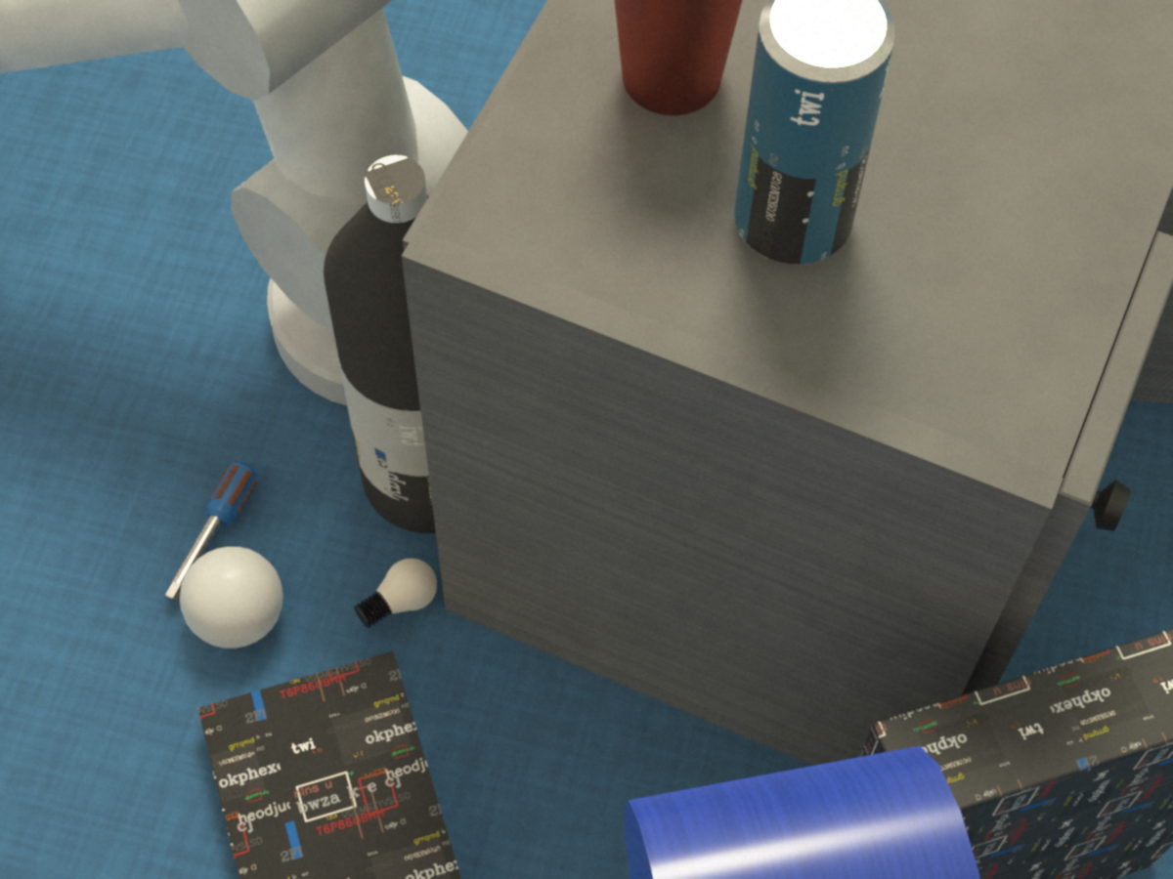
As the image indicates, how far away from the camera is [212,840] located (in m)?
1.135

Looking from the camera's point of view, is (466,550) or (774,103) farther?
(466,550)

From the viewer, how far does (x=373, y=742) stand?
113.4 cm

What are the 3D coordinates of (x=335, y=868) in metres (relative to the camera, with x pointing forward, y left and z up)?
(1.098, 0.140, -0.240)

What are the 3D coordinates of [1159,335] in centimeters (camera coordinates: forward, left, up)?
(121.2, -35.3, 6.4)

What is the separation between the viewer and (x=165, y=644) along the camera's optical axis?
1.194 meters

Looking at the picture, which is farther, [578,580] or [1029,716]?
[578,580]

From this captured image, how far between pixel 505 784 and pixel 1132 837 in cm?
35.4

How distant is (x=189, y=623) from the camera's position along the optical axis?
1.163m

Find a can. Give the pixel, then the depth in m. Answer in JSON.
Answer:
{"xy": [810, 125], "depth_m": 0.780}

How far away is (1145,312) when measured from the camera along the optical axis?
86.1cm

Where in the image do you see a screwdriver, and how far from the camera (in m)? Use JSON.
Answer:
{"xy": [218, 516], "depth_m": 1.218}

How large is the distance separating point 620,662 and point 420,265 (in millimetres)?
367

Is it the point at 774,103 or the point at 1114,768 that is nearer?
the point at 774,103

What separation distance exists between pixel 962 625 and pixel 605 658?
0.286 m

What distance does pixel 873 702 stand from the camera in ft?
3.445

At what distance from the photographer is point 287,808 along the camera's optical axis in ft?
3.657

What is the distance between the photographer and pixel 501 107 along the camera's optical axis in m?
0.911

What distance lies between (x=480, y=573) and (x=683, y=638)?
0.129 meters
